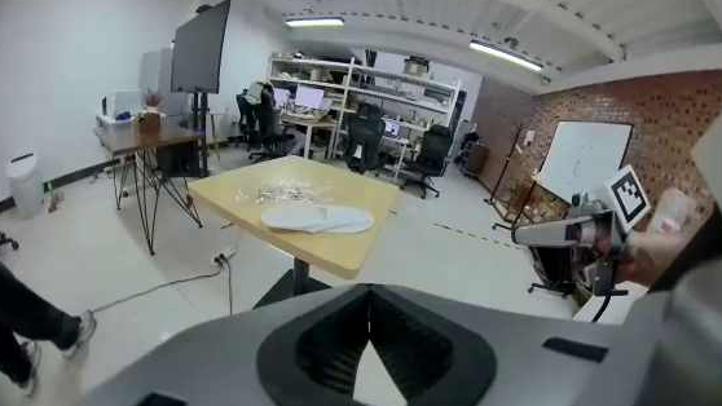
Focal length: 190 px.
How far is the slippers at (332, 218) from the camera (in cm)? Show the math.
Real size ~ 30.4 cm
Edges: (262, 218), (373, 218)
Size in pixels = 373 - 262 = 111 px
Distance from the camera = focal length * real size / size in pixels = 190 * 30.4 / 111 = 52.0 cm
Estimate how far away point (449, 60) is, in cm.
316.6
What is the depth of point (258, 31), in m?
2.85
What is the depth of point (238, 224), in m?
0.46
